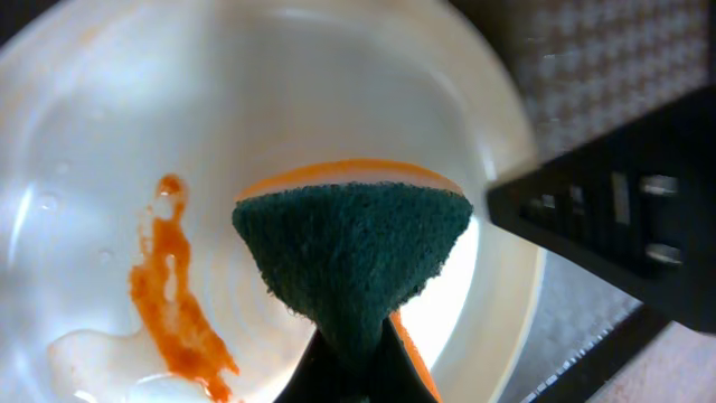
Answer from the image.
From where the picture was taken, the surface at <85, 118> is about 9.7 centimeters away.
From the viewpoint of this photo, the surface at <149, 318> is 10.9 centimeters away.
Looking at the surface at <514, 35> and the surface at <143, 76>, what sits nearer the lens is the surface at <143, 76>.
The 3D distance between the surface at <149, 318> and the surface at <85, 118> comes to 6.0 centimeters.
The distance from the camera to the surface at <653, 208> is 11.0 centimeters.
